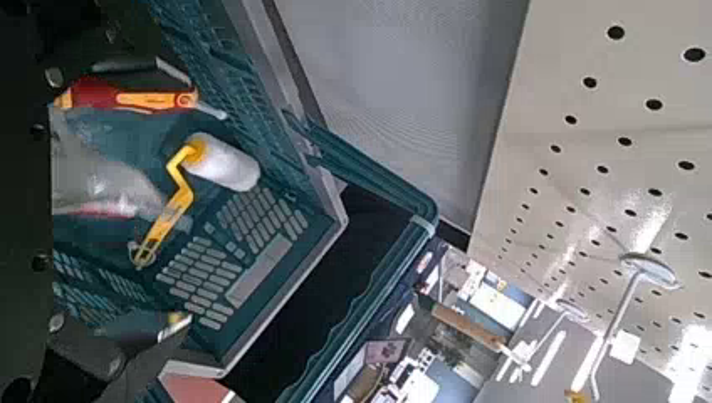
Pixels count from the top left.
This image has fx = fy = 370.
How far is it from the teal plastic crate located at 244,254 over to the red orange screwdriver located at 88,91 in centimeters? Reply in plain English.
Best guess: 20.5 cm.
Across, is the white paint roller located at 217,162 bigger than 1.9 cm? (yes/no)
yes
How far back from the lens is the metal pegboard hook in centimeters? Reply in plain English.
I'd estimate 26.4 cm.
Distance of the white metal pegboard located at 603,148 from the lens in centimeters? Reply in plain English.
20.6 cm from the camera.
